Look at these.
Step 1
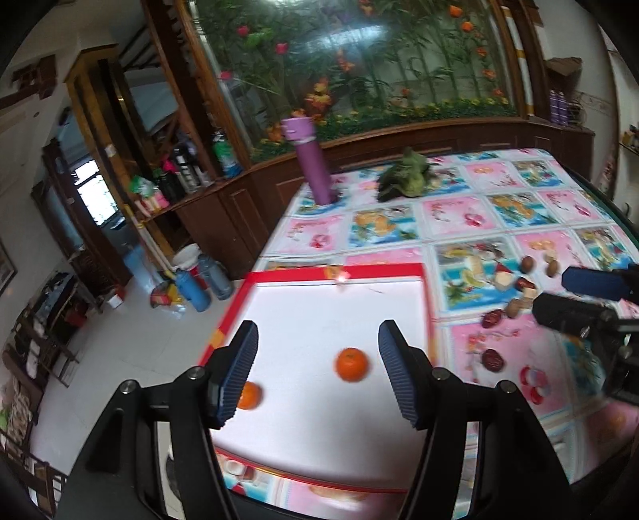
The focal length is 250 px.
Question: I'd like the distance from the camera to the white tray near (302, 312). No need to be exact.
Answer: Approximately 0.31 m.

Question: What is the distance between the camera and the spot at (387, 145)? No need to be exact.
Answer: Approximately 1.14 m.

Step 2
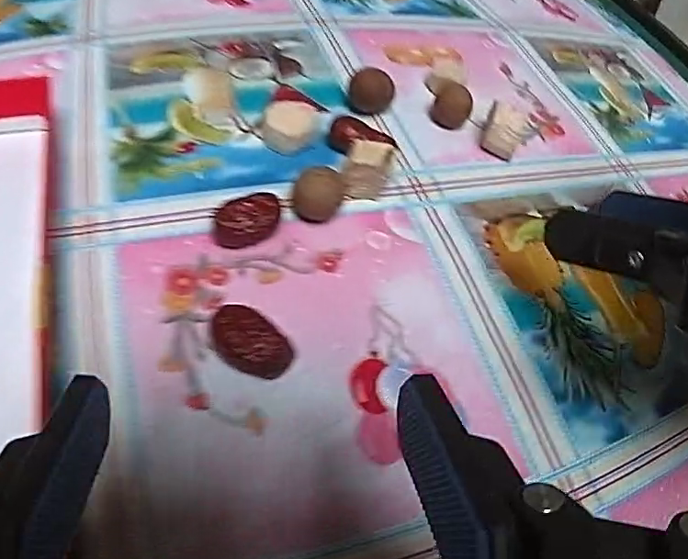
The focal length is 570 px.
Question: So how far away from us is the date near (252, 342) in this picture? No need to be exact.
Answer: Approximately 0.17 m.

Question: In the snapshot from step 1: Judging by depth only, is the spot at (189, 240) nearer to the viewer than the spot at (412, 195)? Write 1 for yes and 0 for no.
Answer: 0

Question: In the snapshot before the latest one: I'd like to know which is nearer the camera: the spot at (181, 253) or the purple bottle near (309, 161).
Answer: The purple bottle near (309, 161).

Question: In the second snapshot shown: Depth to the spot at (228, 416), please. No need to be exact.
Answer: Approximately 0.17 m.

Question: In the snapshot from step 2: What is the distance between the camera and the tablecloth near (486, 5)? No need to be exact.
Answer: Approximately 0.39 m.

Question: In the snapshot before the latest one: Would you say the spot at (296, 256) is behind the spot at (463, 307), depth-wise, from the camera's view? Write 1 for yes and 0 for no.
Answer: 1

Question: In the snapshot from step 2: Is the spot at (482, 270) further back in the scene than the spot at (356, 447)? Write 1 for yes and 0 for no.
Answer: 1

